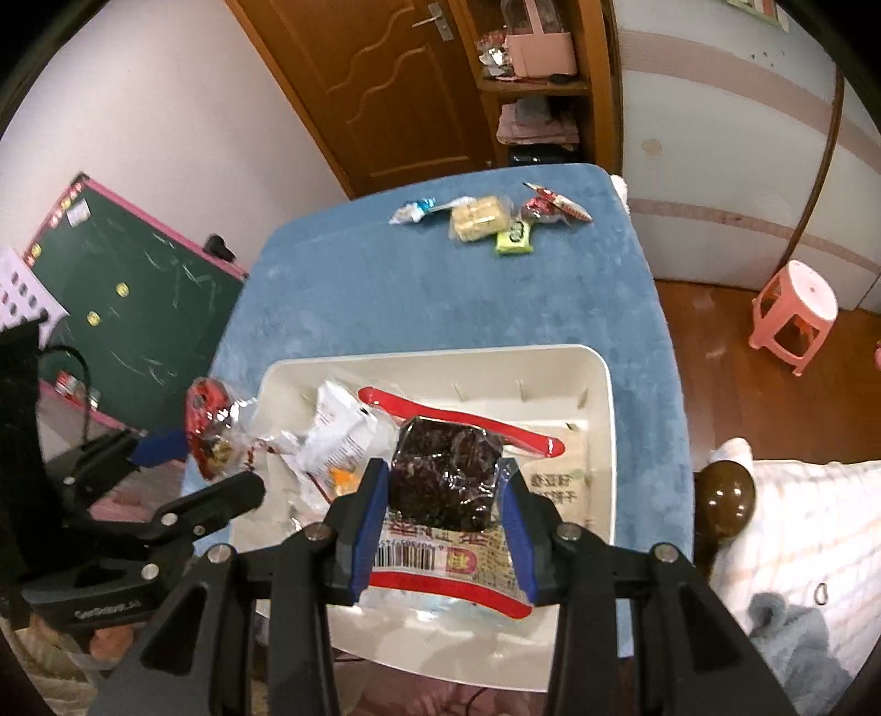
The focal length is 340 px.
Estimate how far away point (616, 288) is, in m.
0.33
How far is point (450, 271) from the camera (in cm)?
40.7
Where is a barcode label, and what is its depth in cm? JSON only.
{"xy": [411, 560], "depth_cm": 12.2}
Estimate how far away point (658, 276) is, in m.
1.01
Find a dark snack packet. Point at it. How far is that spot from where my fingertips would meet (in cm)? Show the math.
Where the fingertips would meet: pixel (443, 472), depth ≈ 12.9 cm
Dark snack packet: pixel (446, 485), depth ≈ 11.6 cm
Forward = object depth - fingertip depth = 11.6 - 12.9 = -1.3 cm
Right of the fingertips ≈ 0.1 cm
Down from the fingertips ≈ 0.1 cm
Distance = √(forward² + right² + down²) = √((-1.3)² + 0.1² + 0.1²) = 1.3 cm
